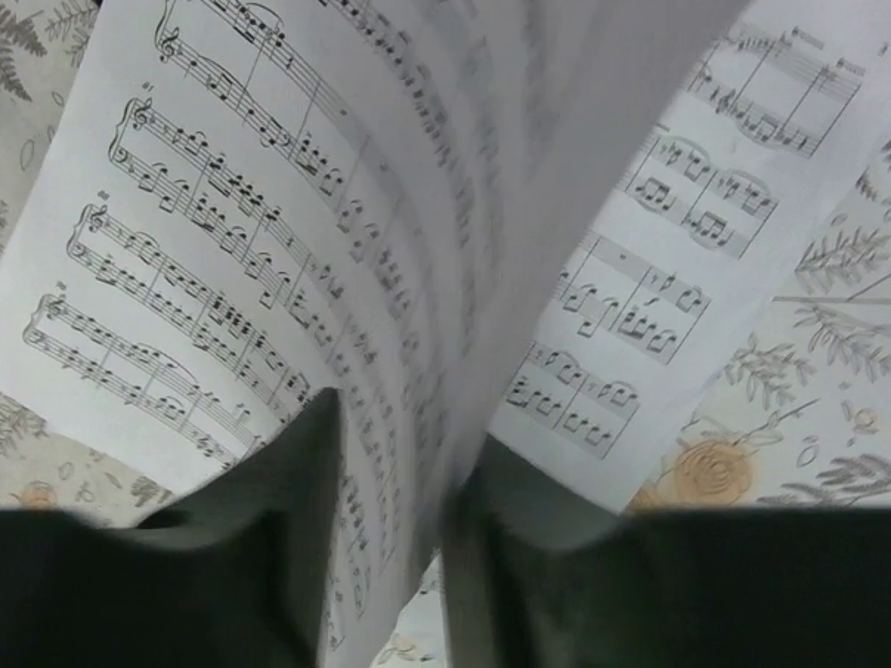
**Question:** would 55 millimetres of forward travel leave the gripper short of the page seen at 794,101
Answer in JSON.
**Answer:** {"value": true}

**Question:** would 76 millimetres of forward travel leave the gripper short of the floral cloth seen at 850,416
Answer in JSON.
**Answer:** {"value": false}

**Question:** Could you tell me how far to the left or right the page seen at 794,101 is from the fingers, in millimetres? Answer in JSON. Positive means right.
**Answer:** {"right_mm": 139}

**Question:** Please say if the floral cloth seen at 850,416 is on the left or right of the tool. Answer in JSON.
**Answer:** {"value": "right"}

